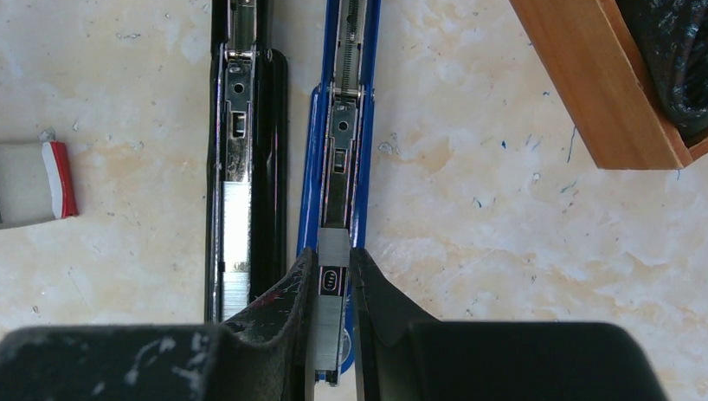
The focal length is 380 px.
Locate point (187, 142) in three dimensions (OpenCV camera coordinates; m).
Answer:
(-0.085, -0.029, 0.188)

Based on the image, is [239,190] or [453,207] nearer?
[239,190]

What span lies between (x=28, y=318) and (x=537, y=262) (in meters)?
0.274

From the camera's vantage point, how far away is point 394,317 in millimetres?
78

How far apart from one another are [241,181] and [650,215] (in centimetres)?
22.4

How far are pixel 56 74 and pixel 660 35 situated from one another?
26.1 cm

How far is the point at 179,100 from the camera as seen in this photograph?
0.186 meters

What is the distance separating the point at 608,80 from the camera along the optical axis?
16.6cm

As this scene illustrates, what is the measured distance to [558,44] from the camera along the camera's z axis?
18.2 cm

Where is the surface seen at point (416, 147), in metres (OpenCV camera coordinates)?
(0.033, -0.028, 0.198)

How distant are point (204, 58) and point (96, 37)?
5.3 centimetres

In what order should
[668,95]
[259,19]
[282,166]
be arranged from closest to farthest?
[668,95] → [259,19] → [282,166]

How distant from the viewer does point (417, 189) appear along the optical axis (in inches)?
7.87

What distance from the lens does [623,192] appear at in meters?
0.210

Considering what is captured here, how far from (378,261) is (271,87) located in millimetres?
103

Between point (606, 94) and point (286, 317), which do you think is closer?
point (286, 317)

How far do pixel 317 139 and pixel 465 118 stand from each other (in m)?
0.084

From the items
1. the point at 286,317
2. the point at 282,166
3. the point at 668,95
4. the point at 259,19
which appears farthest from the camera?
the point at 282,166

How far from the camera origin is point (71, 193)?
18.2 centimetres

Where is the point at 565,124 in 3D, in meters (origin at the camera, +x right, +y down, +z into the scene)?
(0.115, -0.041, 0.203)

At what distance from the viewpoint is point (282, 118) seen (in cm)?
18.4

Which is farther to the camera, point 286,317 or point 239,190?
point 239,190

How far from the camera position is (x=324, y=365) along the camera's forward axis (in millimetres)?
165
